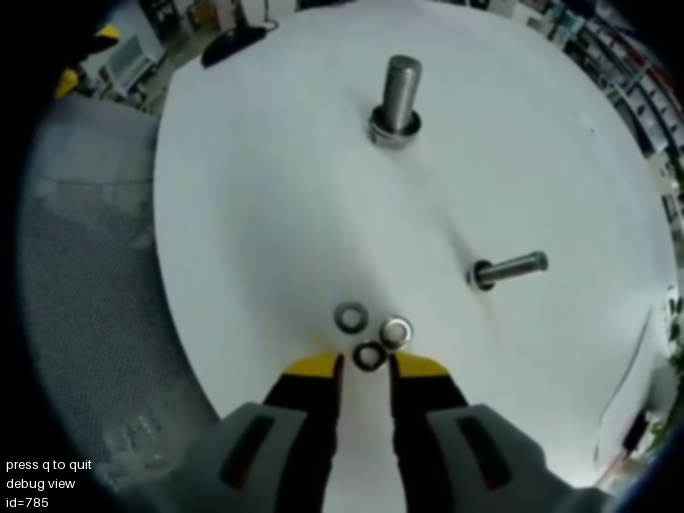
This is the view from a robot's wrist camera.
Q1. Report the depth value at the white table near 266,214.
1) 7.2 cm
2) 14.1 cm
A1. 2)

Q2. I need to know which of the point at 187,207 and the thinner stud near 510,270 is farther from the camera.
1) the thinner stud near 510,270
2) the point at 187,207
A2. 2)

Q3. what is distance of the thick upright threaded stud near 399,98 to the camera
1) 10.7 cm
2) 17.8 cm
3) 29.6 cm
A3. 1)

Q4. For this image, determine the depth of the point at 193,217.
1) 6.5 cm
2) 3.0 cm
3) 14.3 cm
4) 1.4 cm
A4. 3)

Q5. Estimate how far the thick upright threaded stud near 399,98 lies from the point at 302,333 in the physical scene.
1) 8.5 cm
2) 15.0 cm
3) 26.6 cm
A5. 2)

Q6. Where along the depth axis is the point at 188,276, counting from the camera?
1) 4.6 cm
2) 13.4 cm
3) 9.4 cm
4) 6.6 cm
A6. 2)

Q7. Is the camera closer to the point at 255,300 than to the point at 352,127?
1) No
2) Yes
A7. 2)

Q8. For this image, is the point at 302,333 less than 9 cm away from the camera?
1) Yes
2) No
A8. 2)

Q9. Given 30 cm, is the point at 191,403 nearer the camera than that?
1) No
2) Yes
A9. 2)

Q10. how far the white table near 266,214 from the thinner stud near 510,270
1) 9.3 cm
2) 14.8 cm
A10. 2)

